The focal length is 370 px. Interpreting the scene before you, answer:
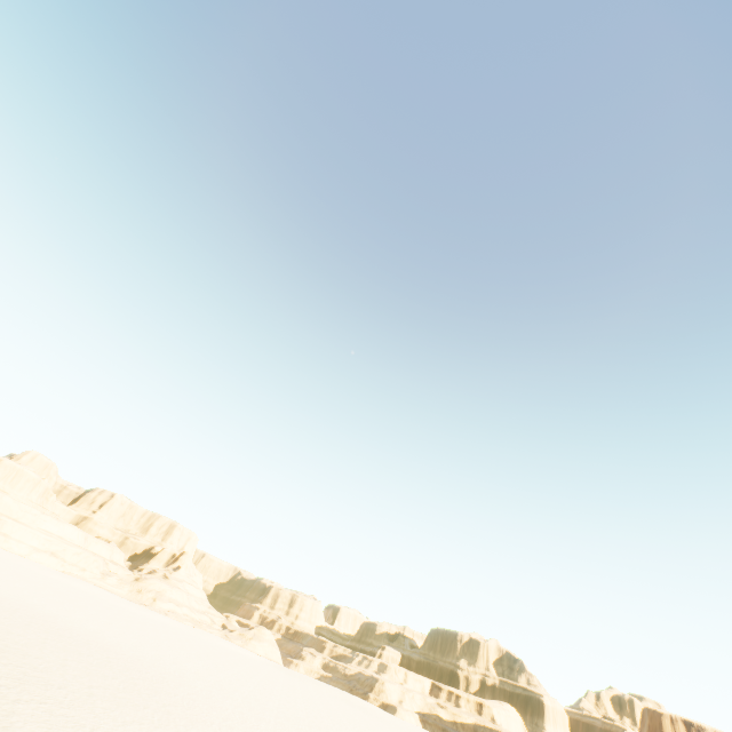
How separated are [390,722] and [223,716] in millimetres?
55088

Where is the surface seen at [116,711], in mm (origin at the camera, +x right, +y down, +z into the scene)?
(-9309, 12887, 13633)

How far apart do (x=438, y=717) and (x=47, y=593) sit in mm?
72535

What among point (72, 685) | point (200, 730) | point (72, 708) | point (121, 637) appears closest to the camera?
point (72, 708)

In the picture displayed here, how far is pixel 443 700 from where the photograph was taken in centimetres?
7688

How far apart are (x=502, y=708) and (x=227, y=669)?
70.3m

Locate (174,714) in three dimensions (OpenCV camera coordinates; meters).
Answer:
(-8.55, 15.54, 16.33)

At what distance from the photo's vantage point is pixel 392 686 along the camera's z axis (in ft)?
241

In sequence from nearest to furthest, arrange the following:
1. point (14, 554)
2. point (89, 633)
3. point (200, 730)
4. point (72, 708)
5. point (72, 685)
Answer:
1. point (72, 708)
2. point (72, 685)
3. point (200, 730)
4. point (89, 633)
5. point (14, 554)

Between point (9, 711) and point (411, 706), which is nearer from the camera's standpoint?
point (9, 711)

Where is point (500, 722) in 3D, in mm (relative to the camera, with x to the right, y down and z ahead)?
(26667, 70696, 72625)

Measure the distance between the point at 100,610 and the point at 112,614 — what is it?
1665 mm

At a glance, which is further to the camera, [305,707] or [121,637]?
[305,707]

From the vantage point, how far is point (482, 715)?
7369cm

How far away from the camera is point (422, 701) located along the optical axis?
2876 inches

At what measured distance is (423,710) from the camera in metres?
71.2

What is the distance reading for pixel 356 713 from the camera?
5222 centimetres

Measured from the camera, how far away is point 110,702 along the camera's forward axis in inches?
563

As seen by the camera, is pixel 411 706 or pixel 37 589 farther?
pixel 411 706

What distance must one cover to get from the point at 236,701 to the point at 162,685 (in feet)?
22.4

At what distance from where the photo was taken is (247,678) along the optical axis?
38594mm

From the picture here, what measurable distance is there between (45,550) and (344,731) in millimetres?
75029

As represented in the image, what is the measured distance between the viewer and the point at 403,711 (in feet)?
220
